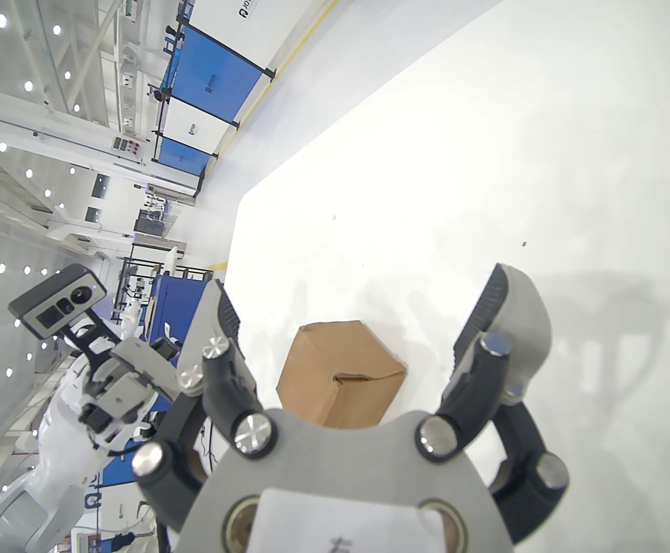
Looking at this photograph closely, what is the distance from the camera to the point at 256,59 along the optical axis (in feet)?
10.41

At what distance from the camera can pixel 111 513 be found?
3.41m

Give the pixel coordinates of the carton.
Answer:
(340, 372)

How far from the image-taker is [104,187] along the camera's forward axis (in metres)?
5.03

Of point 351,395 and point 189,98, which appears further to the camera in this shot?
point 189,98

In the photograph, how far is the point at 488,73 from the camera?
236 millimetres

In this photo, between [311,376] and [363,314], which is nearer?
[311,376]

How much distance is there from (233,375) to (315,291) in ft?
1.00

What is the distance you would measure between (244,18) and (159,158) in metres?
3.62

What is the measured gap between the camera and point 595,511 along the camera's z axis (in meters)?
0.13

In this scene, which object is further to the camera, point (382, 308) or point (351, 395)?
point (382, 308)

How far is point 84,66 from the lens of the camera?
12.137 feet

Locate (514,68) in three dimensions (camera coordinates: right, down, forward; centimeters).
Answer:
(15.7, -17.6, 21.6)

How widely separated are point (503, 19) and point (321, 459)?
1.222 ft

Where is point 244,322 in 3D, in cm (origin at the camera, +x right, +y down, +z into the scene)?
(-21.7, 13.5, 56.9)

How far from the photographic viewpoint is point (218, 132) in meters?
4.51

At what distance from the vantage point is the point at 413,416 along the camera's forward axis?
0.06 metres

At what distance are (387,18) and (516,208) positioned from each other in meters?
2.15
